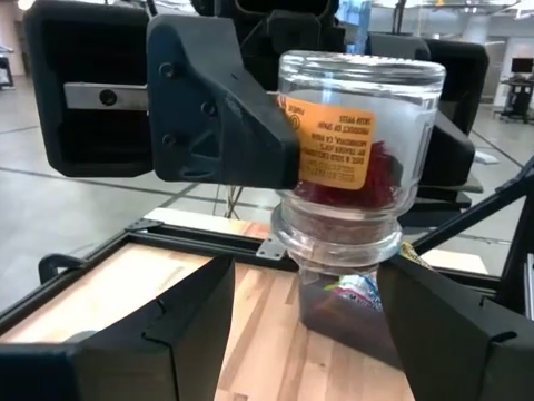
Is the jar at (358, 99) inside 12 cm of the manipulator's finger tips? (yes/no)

Yes.

